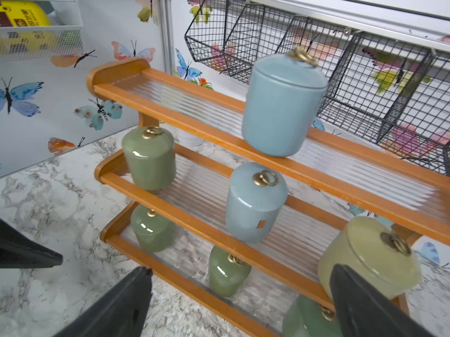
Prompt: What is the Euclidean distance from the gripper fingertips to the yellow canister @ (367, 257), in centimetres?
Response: 17.6 centimetres

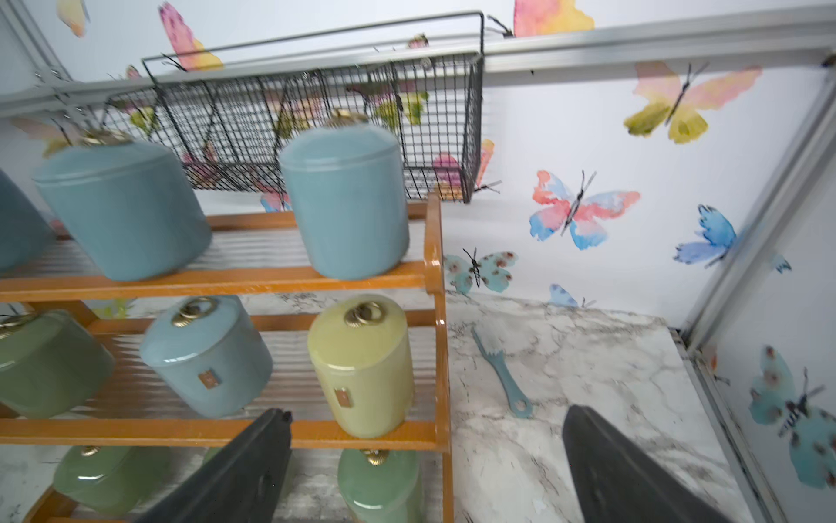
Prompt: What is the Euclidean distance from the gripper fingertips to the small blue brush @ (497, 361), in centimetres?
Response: 41.3 centimetres

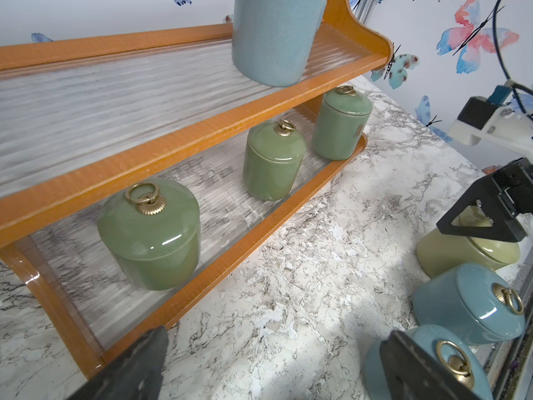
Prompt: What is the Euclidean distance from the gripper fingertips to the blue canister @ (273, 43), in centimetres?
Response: 20.8 centimetres

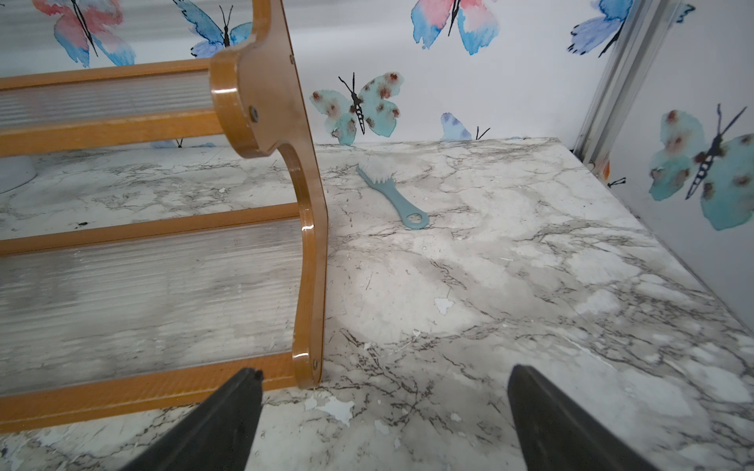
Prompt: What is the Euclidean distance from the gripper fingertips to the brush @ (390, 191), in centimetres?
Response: 27.0 centimetres

